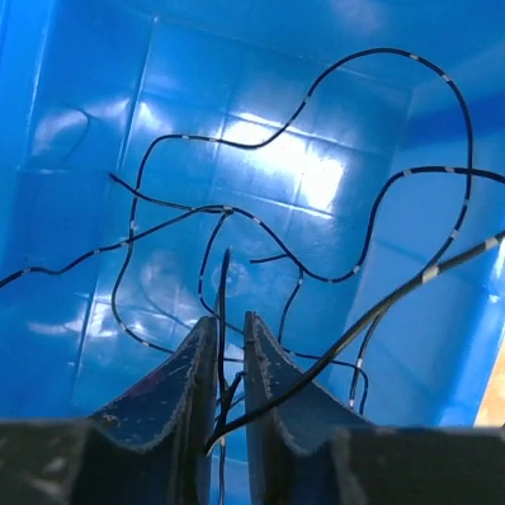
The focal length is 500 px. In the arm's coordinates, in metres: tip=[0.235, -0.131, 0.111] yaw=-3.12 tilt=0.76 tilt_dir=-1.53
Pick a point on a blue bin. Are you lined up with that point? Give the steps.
Blue bin: pixel (93, 53)
Spot straight below the gripper: (235, 277)
Gap right in the picture ≈ -0.046 m
Gap up in the picture ≈ 0.084 m
Picture right, in the arm's axes = (cos(yaw), sin(yaw)) = (cos(-3.12), sin(-3.12)) = (-1.000, -0.022)
Picture up, in the arm's axes = (-sin(yaw), cos(yaw)) = (0.022, -1.000)
Move = gap right · picture right + gap up · picture up = -0.046 · (-1.000, -0.022) + 0.084 · (0.022, -1.000) = (0.048, -0.083) m
Goal = tip + move = (0.235, -0.131) + (0.048, -0.083) = (0.283, -0.214) m
Length of the move = √(0.048² + (-0.083)²) = 0.096 m
Lined up (within 0.02 m)? 0.096 ≥ 0.02, so no
